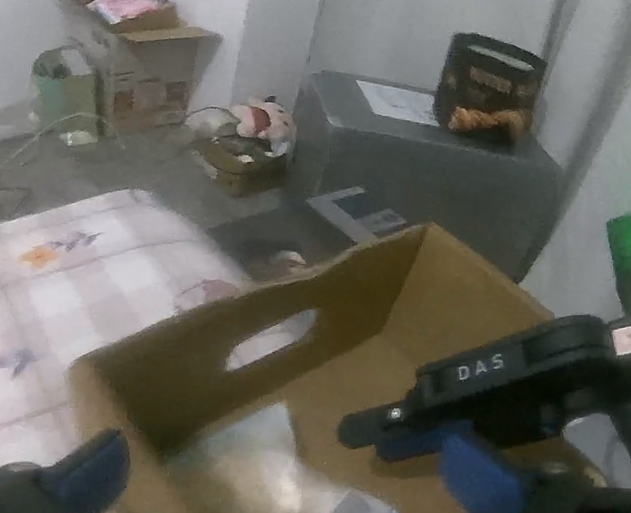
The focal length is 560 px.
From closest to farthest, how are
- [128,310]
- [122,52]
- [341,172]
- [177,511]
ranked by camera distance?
[177,511] < [128,310] < [341,172] < [122,52]

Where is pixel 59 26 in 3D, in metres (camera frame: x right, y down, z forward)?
(-0.837, -0.792, 1.606)

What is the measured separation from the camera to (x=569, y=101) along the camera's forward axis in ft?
3.670

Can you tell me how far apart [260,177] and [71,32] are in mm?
827

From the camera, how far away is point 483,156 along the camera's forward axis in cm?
103.7

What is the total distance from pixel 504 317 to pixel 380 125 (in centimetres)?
73.8

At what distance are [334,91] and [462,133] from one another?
279mm

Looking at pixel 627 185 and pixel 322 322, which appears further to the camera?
pixel 627 185

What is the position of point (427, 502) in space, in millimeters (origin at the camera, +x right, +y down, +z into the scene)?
(73, 154, 322)

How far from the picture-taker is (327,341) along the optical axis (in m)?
0.379

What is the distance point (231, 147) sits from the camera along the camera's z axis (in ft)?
4.953

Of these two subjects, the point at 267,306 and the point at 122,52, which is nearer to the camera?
the point at 267,306

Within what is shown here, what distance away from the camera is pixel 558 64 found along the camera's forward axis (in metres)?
1.128

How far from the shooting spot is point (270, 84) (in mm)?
1624

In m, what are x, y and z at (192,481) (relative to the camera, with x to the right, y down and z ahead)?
(-0.069, 0.126, 0.290)

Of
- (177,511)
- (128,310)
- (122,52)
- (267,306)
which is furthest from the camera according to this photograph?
(122,52)

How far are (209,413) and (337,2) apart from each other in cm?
146.2

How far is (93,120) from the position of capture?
5.065 feet

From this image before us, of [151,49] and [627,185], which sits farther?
[151,49]

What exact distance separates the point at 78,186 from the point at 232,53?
0.568m

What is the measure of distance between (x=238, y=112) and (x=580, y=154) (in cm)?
92.0

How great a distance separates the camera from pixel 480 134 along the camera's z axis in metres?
1.065

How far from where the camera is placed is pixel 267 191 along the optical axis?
5.003ft
